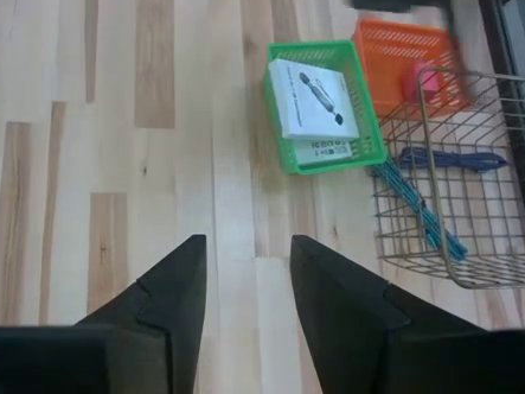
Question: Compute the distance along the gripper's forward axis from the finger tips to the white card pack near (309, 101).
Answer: Still 32.4cm.

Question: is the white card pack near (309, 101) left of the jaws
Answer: no

